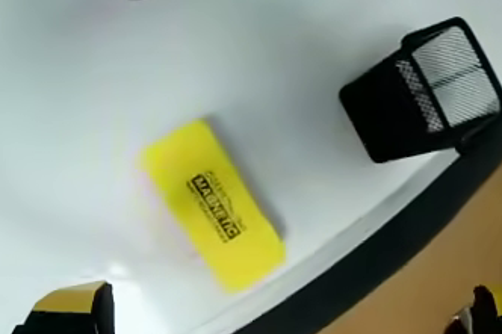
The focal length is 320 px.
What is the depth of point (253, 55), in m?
0.245
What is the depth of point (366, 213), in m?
0.256
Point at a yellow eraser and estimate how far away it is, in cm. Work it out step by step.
Location: (189, 168)
Edge pixels: (183, 226), (246, 186)
Apparent span = √((246 - 183)² + (226 - 186)²) = 75 px
Physical span ≈ 4.8 cm
Depth = focal length · physical span / apparent span = 320 · 4.8 / 75 = 20.5 cm
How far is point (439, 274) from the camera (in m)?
1.208
